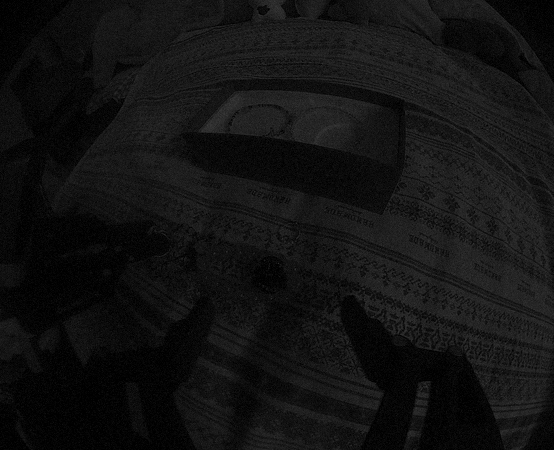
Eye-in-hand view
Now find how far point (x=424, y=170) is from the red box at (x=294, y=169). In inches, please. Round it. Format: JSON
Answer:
{"result_in": 5}
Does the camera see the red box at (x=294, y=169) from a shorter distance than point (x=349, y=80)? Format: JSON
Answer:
{"result": true}
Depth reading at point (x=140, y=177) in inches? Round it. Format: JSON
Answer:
{"result_in": 9}
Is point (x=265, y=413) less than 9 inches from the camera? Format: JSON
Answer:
{"result": true}
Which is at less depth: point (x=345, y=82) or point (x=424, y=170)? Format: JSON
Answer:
{"result": "point (x=424, y=170)"}
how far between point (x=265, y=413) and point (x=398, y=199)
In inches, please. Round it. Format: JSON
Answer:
{"result_in": 8}
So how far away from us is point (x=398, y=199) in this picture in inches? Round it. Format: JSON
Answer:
{"result_in": 6}
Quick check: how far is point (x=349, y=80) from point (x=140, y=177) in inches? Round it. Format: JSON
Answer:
{"result_in": 12}
